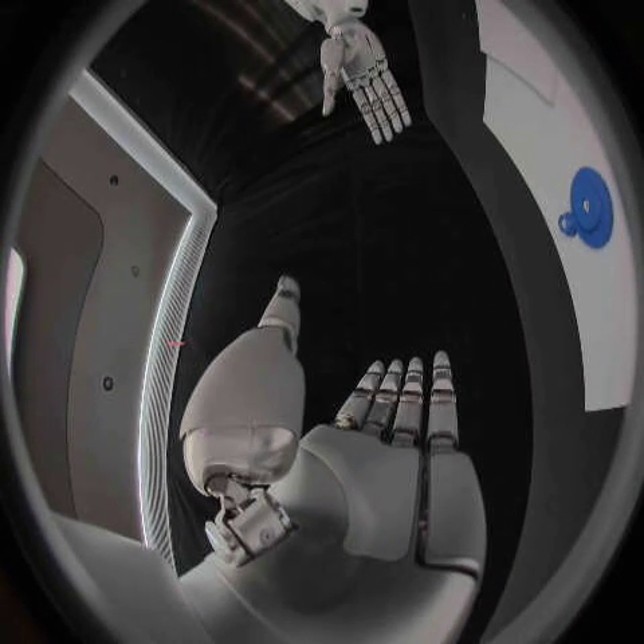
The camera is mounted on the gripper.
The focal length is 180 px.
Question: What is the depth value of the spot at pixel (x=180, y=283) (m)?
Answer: 1.420

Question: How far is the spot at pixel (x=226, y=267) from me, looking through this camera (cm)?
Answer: 126.0

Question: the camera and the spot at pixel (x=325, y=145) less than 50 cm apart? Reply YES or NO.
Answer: NO

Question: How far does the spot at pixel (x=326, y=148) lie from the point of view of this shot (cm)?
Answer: 100.8

